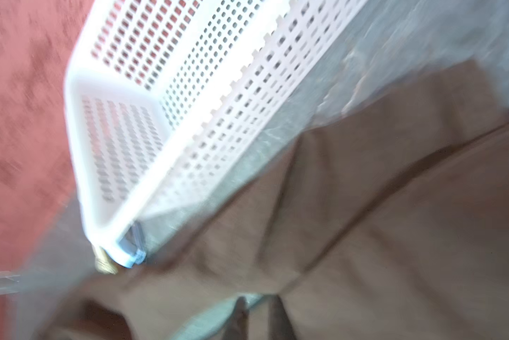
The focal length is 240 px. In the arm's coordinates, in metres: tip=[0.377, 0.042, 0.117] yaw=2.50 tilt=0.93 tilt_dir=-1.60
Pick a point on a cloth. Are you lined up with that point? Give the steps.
Cloth: pixel (416, 227)
Spot straight below the gripper: (340, 277)
Offset right in the image ≈ 0.052 m
Offset up in the image ≈ 0.033 m
Image right, in the arm's axes = (cos(yaw), sin(yaw)) = (cos(2.50), sin(2.50)) = (-0.801, 0.598)
Image up, in the arm's axes = (-sin(yaw), cos(yaw)) = (-0.598, -0.801)
Move = offset right * image right + offset up * image up = 0.052 * (-0.801, 0.598) + 0.033 * (-0.598, -0.801) = (-0.061, 0.005) m
Target = tip + move = (0.377, 0.042) + (-0.061, 0.005) = (0.316, 0.047) m
Distance to move = sqrt((-0.061)^2 + 0.005^2) = 0.061 m
Lined up (within 0.02 m)? 0.061 >= 0.02, so no
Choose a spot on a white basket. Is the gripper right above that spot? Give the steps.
White basket: pixel (169, 106)
Spot straight below the gripper: (340, 277)
Offset right in the image ≈ -0.216 m
Offset up in the image ≈ 0.196 m
Image right, in the arm's axes = (cos(yaw), sin(yaw)) = (cos(2.50), sin(2.50)) = (-0.801, 0.598)
Image up, in the arm's axes = (-sin(yaw), cos(yaw)) = (-0.598, -0.801)
Move = offset right * image right + offset up * image up = -0.216 * (-0.801, 0.598) + 0.196 * (-0.598, -0.801) = (0.056, -0.286) m
Target = tip + move = (0.377, 0.042) + (0.056, -0.286) = (0.433, -0.244) m
Distance to move = sqrt(0.056^2 + (-0.286)^2) = 0.291 m
Lined up (within 0.02 m)? 0.291 >= 0.02, so no
